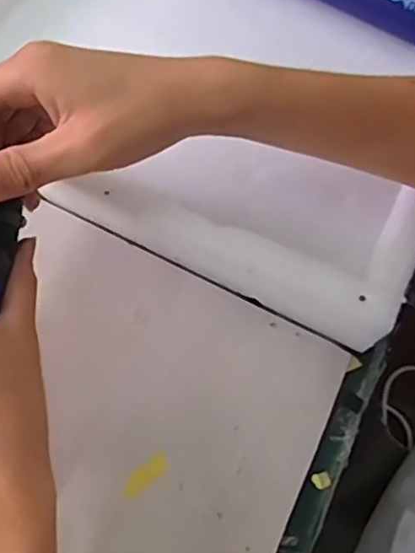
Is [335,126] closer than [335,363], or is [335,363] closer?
[335,126]

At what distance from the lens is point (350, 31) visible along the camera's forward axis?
466 mm

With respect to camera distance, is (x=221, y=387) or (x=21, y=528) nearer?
(x=21, y=528)

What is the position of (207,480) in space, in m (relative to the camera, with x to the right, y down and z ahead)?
(0.000, 0.119, 0.367)

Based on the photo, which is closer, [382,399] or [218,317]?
[218,317]

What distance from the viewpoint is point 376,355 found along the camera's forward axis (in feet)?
1.31

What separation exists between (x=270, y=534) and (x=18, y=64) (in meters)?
0.28

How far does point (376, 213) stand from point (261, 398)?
13.4cm

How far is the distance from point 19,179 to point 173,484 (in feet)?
0.64

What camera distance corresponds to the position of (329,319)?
1.237 feet

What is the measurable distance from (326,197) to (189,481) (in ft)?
0.63

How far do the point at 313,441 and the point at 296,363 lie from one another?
48 millimetres

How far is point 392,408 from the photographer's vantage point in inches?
21.19

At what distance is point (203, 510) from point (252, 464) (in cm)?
3.9

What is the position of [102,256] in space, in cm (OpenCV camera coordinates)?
(-6.8, -1.3, 39.9)

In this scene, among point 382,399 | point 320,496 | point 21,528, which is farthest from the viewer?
point 382,399

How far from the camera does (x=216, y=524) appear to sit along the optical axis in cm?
35.7

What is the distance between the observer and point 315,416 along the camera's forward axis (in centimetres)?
38.6

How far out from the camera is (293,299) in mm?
372

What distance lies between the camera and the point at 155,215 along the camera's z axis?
0.36m

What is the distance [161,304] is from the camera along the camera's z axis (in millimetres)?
399

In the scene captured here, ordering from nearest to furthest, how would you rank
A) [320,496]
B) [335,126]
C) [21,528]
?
1. [21,528]
2. [335,126]
3. [320,496]

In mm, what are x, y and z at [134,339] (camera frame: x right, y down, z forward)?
(-46, 40, 394)
